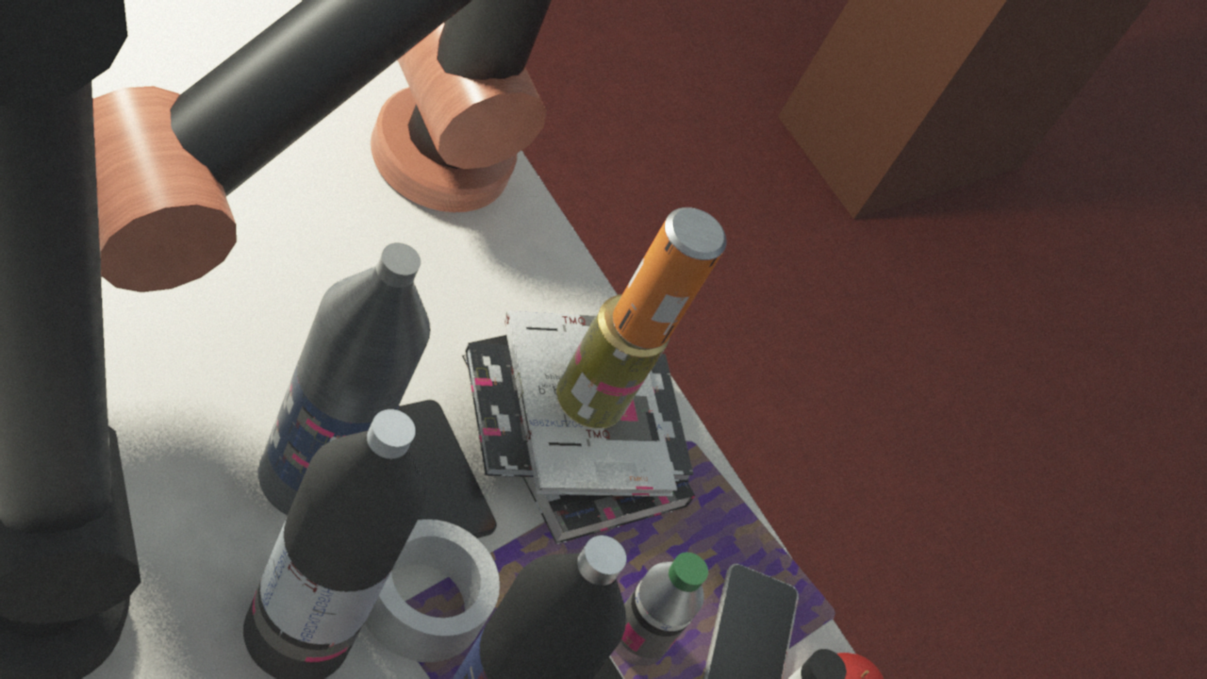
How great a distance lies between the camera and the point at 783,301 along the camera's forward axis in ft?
9.783

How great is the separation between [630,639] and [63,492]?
537mm

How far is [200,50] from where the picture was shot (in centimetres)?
187.5

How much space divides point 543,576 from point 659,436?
16.10 inches

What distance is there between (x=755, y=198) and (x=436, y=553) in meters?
1.597

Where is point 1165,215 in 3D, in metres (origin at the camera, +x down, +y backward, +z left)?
(-0.224, -3.436, -1.015)

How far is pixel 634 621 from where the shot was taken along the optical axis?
1.596 m

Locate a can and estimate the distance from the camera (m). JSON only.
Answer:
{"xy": [669, 277], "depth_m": 1.543}

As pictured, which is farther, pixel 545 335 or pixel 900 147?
pixel 900 147

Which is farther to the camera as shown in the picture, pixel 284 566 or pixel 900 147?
pixel 900 147

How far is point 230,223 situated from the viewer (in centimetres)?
145.9

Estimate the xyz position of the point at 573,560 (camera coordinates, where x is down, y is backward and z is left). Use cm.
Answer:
(15.4, -132.5, 2.1)

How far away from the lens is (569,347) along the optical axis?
1753 millimetres

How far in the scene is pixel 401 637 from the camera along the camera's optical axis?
5.053ft

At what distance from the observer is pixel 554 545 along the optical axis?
167.6cm

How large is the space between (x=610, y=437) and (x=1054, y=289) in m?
1.695

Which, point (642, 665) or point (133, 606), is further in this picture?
point (642, 665)

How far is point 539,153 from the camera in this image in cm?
298.9
